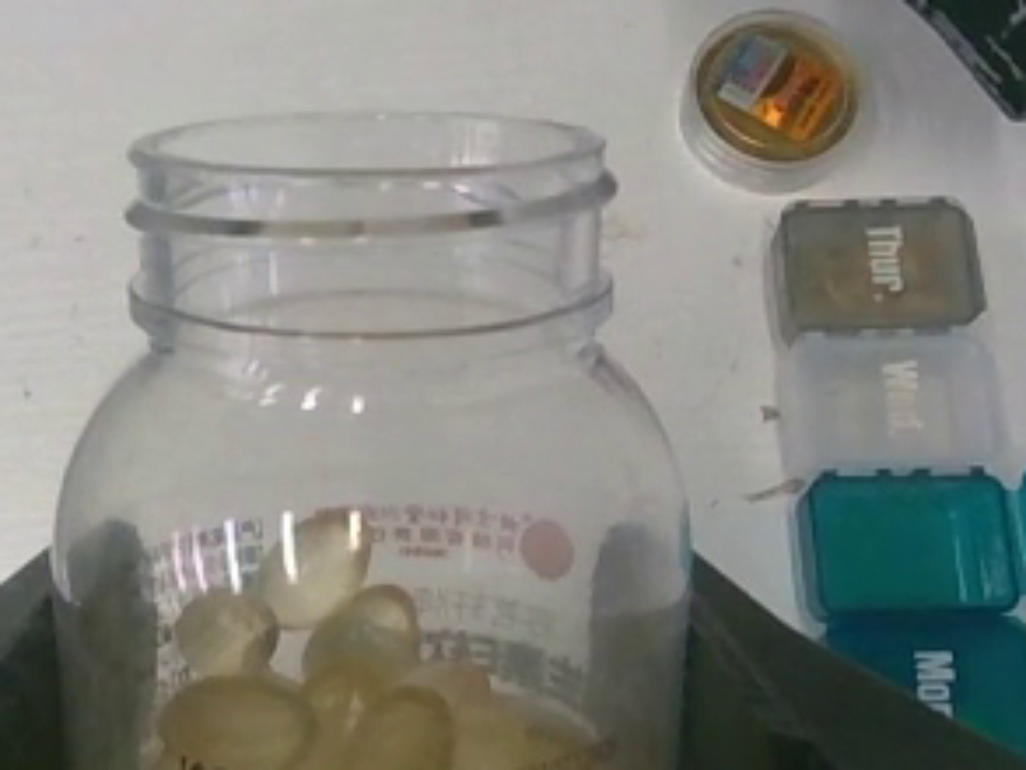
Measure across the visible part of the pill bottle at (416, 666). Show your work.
Real size ≈ 4.6 cm
Edge pixels: (64, 666), (677, 666)
Apparent size = 677 − 64 = 613 px
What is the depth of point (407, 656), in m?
0.088
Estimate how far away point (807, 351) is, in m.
0.274
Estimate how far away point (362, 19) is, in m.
0.325
